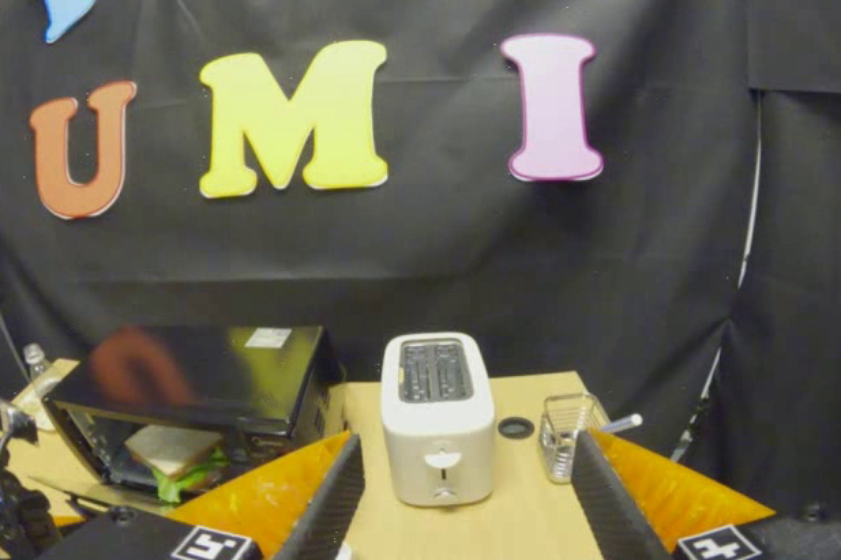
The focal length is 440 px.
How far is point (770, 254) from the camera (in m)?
0.705
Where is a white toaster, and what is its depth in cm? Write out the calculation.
Pixel: (439, 412)
Endpoints: (382, 419), (494, 419)
Size in the image = 494 - 382 = 112 px
Real size ≈ 11.2 cm
Depth = focal length * real size / size in the image = 440 * 11.2 / 112 = 44.0 cm
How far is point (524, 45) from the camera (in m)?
0.676
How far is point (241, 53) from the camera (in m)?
0.658
